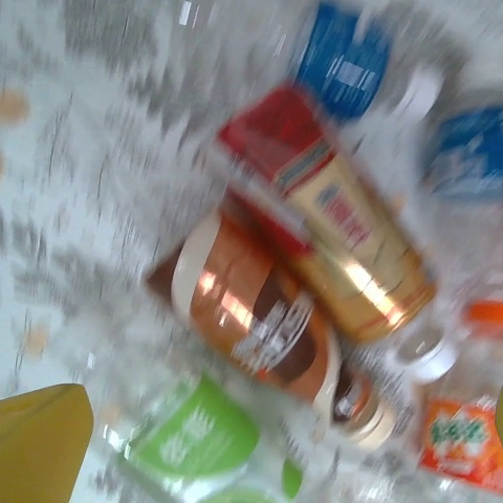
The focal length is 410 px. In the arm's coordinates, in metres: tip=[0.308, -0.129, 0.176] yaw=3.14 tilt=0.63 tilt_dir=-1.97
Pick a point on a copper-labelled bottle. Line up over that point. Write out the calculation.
Copper-labelled bottle: at (261, 325)
Going straight down, the gripper lands at: (231, 350)
Error right in the image ≈ 0.013 m
Error up in the image ≈ 0.012 m
Image right, in the arm's axes = (cos(yaw), sin(yaw)) = (cos(3.14), sin(3.14)) = (-1.000, 0.002)
Image up, in the arm's axes = (-sin(yaw), cos(yaw)) = (-0.002, -1.000)
Move = error right · image right + error up · image up = 0.013 · (-1.000, 0.002) + 0.012 · (-0.002, -1.000) = (-0.013, -0.012) m
Target = tip + move = (0.308, -0.129) + (-0.013, -0.012) = (0.295, -0.141) m
Length of the move = √((-0.013)² + (-0.012)²) = 0.018 m
Lined up already (within 0.02 m)? 0.018 < 0.02, so yes
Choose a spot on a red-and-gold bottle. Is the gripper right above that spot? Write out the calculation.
Red-and-gold bottle: at (345, 252)
Going straight down, the gripper lands at: (231, 350)
Error right in the image ≈ 0.055 m
Error up in the image ≈ 0.047 m
Image right, in the arm's axes = (cos(yaw), sin(yaw)) = (cos(3.14), sin(3.14)) = (-1.000, 0.002)
Image up, in the arm's axes = (-sin(yaw), cos(yaw)) = (-0.002, -1.000)
Move = error right · image right + error up · image up = 0.055 · (-1.000, 0.002) + 0.047 · (-0.002, -1.000) = (-0.055, -0.047) m
Target = tip + move = (0.308, -0.129) + (-0.055, -0.047) = (0.253, -0.176) m
Length of the move = √((-0.055)² + (-0.047)²) = 0.072 m
Lined up (within 0.02 m)? 0.072 ≥ 0.02, so no
